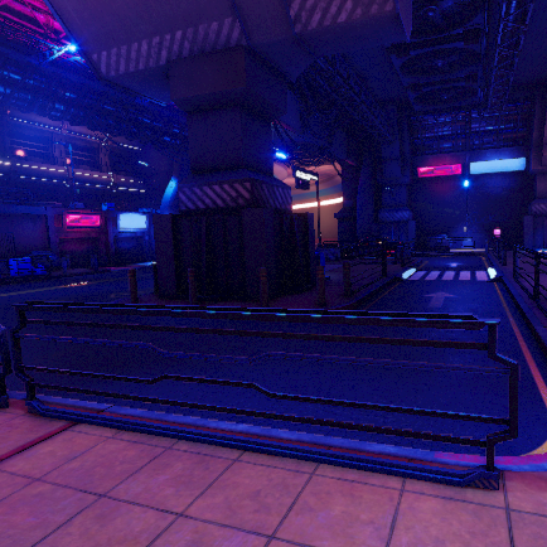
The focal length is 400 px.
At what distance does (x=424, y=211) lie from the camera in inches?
1487

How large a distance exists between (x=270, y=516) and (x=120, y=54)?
1473 cm

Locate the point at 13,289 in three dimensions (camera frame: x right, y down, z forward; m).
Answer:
(-12.32, 0.80, 21.18)

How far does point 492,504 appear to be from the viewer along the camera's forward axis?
2.54 m

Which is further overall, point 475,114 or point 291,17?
point 475,114

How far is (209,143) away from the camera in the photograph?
44.0 feet

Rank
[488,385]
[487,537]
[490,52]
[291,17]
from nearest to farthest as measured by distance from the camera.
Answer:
1. [487,537]
2. [488,385]
3. [291,17]
4. [490,52]

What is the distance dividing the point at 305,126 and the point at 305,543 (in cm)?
2623

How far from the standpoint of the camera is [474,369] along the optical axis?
268 cm

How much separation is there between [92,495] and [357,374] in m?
3.67

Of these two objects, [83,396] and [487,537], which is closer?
[487,537]

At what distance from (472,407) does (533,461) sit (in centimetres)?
147

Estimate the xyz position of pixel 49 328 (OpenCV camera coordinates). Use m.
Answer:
(-5.46, 1.38, 10.80)

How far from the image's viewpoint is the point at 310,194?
79667mm

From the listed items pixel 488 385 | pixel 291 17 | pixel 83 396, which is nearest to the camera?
pixel 488 385

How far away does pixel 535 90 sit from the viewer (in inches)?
1154

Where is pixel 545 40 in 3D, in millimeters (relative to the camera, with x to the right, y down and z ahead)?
(15995, -13667, 22151)

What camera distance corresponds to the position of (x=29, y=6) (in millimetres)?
35025

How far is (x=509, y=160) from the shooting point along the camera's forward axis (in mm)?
33256

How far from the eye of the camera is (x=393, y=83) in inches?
1146

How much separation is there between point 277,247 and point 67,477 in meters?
9.91

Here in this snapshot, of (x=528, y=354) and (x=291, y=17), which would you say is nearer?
(x=528, y=354)

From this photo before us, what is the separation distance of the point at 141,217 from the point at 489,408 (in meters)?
40.0
